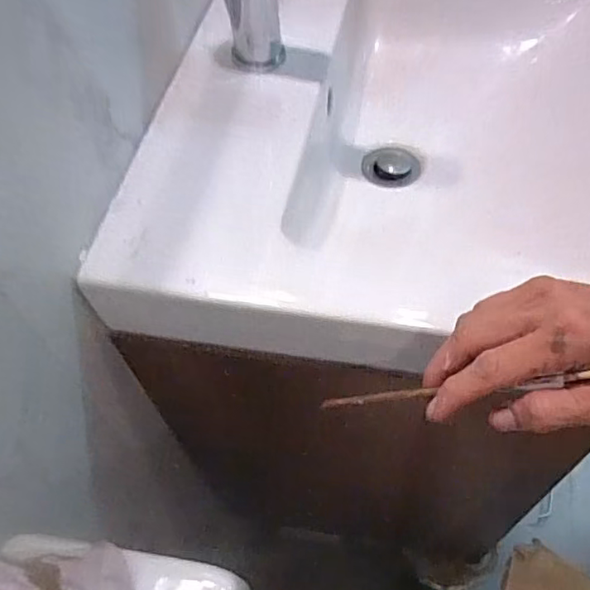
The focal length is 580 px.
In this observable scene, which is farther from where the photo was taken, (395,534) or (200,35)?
(395,534)

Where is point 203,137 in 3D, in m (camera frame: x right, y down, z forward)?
(-0.071, -0.125, 0.514)

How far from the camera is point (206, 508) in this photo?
0.84m

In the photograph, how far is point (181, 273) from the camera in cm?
43.1

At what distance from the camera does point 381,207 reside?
59.9 centimetres

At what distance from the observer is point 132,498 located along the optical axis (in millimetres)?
808

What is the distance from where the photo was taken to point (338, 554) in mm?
864

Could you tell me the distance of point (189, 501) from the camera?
32.96 inches

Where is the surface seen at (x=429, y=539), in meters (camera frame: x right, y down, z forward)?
(0.217, 0.394, 0.860)

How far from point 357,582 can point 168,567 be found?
60.3cm

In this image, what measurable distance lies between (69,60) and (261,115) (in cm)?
16.4

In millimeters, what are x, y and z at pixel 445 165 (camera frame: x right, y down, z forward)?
(169, -138, 641)

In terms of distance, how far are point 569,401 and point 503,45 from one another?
0.52 meters

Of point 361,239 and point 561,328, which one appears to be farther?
point 361,239

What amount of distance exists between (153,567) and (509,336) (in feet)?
0.85

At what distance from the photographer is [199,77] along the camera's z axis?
553 millimetres

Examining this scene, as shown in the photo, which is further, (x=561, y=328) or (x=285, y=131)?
(x=285, y=131)

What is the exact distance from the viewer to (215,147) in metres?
0.51

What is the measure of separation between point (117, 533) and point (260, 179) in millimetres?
561

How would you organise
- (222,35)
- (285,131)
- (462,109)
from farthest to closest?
(462,109), (222,35), (285,131)

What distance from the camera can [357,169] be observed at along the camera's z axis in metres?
0.64

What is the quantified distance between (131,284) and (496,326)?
257 mm

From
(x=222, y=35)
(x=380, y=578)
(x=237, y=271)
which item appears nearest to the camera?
(x=237, y=271)
